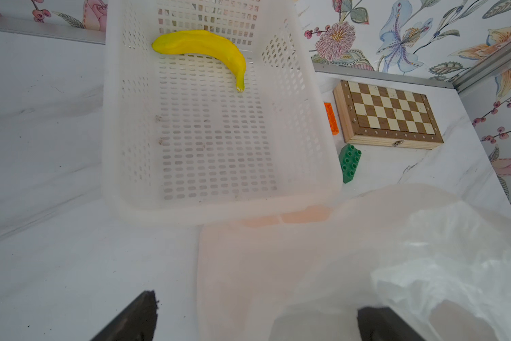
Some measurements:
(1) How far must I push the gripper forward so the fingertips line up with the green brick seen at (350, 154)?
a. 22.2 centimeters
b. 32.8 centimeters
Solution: b
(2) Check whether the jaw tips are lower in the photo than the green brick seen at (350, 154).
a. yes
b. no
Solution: a
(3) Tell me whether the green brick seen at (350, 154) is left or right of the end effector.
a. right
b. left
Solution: a
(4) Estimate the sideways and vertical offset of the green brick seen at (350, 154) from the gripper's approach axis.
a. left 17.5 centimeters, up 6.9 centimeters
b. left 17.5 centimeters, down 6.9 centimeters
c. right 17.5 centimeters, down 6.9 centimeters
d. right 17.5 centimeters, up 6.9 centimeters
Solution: c
